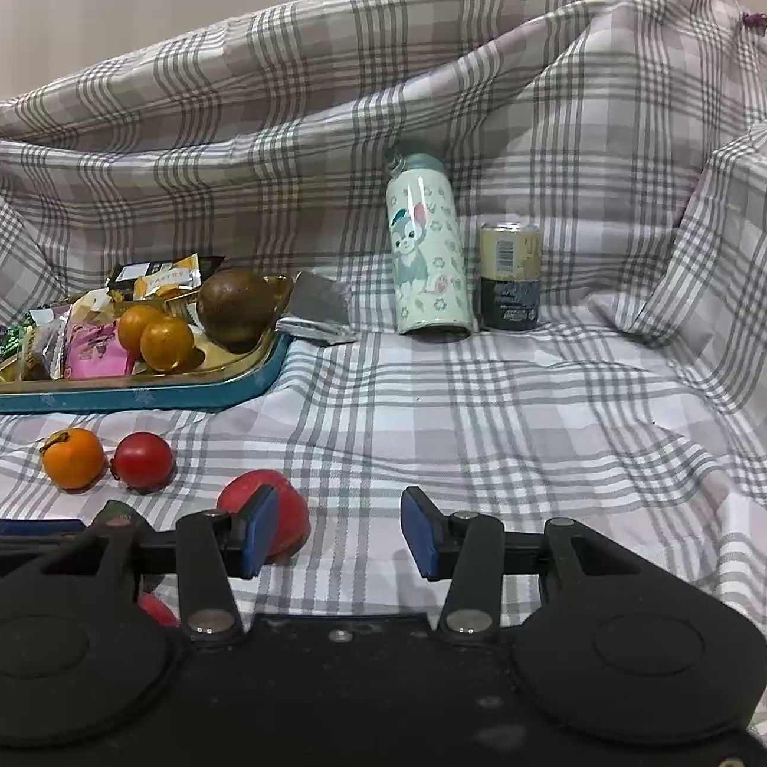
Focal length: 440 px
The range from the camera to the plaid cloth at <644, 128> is 10.5 in.
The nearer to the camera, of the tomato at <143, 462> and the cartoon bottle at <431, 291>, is the tomato.
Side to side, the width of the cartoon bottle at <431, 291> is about 2.4 in.
